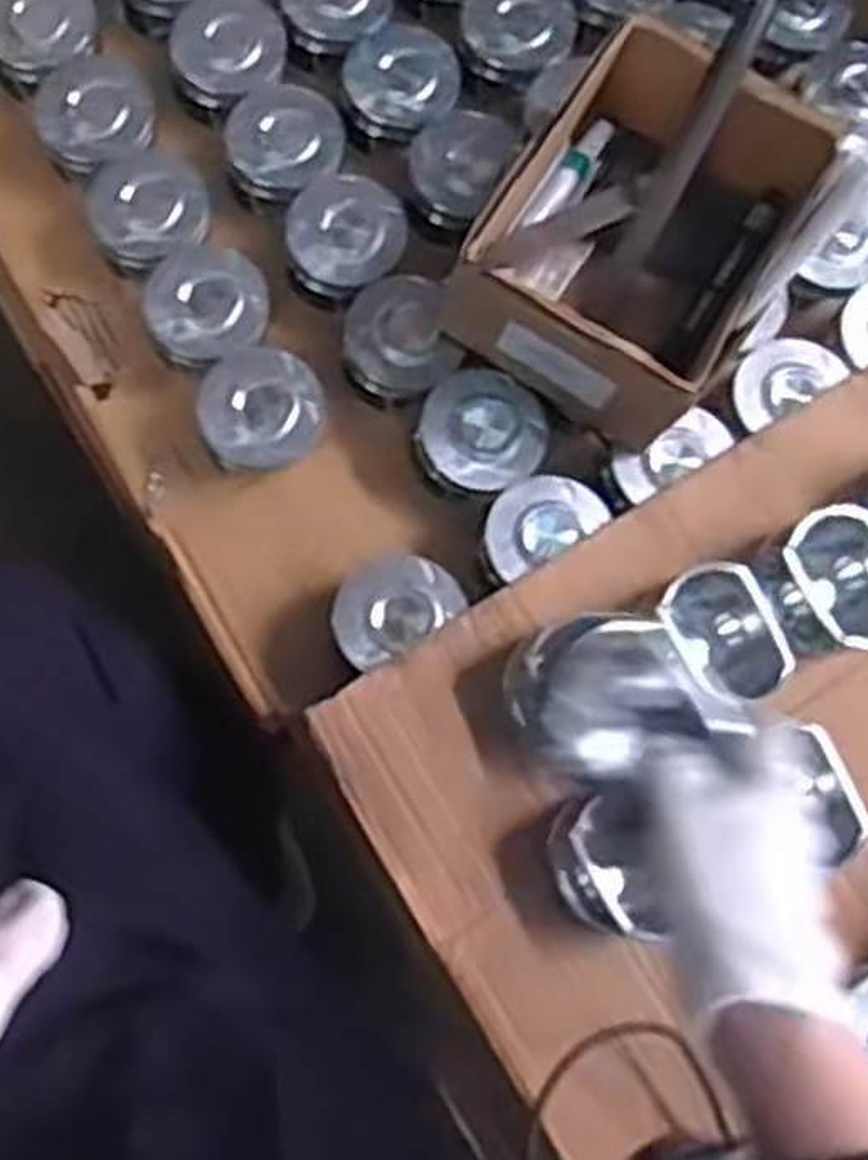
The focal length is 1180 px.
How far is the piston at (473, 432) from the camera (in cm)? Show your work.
Edge pixels: (412, 432), (550, 432)
Real size ≈ 8.4 cm
Size in the image = 550 - 412 = 138 px
Distance from the camera = focal length * real size / size in the image = 1180 * 8.4 / 138 = 71.8 cm
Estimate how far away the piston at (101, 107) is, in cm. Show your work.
Edge pixels: (39, 138), (148, 84)
Real size ≈ 8.2 cm
Size in the image = sqrt((148 - 39)^2 + (138 - 84)^2) = 122 px
Distance from the camera = focal length * real size / size in the image = 1180 * 8.2 / 122 = 79.3 cm
